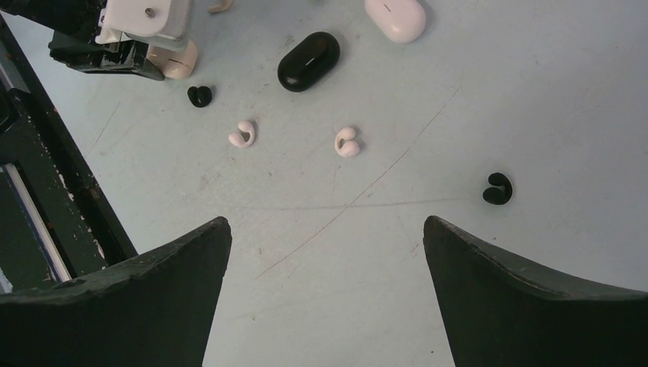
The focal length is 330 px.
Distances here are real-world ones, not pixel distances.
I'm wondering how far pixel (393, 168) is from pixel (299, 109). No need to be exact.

11cm

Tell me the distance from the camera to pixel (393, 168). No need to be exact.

30cm

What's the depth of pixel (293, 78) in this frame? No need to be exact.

31cm

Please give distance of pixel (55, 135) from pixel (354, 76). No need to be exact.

37cm

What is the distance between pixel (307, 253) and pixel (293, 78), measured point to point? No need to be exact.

17cm

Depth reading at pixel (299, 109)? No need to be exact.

33cm

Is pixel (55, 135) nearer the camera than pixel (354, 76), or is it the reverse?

Pixel (354, 76)

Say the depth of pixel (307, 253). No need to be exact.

31cm

